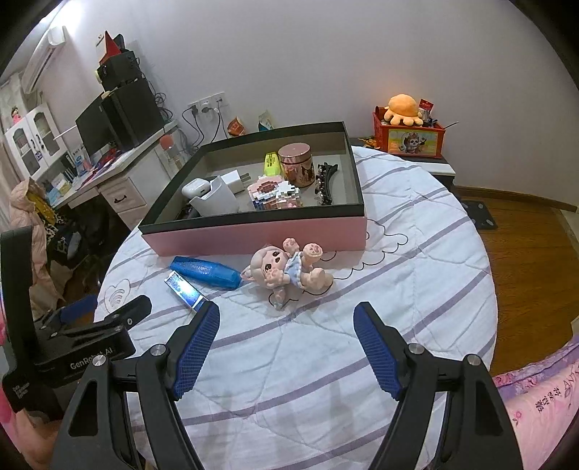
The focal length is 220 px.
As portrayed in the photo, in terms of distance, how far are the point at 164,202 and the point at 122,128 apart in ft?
3.317

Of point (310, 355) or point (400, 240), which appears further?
point (400, 240)

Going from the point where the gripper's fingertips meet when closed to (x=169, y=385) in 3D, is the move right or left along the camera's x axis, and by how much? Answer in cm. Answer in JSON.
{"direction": "left", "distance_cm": 4.1}

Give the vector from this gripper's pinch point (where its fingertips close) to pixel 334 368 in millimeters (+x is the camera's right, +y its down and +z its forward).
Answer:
(38, 59, 25)

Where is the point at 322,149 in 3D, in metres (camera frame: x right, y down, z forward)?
(0.066, -0.174, 0.367)

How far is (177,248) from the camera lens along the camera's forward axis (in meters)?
0.270

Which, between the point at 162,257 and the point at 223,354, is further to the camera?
the point at 162,257

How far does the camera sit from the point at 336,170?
0.323 m

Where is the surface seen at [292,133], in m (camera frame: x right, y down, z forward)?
(0.013, -0.202, 0.358)

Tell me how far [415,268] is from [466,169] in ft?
4.670

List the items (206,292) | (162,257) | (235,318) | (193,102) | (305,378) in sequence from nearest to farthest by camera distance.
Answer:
(305,378) < (235,318) < (206,292) < (162,257) < (193,102)

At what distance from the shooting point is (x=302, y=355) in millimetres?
168

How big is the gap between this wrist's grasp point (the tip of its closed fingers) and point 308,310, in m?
0.071

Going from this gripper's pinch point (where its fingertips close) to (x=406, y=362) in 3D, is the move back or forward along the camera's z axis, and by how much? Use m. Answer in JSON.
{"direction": "back", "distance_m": 0.062}

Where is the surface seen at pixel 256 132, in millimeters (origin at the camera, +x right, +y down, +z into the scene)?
(-53, -209, 367)

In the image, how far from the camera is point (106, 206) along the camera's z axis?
1.369 metres

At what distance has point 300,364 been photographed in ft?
0.534

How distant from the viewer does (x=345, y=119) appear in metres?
1.010

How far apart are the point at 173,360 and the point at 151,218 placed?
27.2cm

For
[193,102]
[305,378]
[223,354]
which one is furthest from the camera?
[193,102]

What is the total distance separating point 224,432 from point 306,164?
317 mm

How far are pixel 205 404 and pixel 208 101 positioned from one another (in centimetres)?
133.5

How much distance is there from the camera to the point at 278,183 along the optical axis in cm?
28.5

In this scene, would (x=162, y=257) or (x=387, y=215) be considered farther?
(x=162, y=257)

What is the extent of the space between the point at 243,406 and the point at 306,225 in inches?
6.77

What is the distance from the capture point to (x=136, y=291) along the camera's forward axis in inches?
9.96

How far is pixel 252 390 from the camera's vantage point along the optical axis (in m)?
0.154
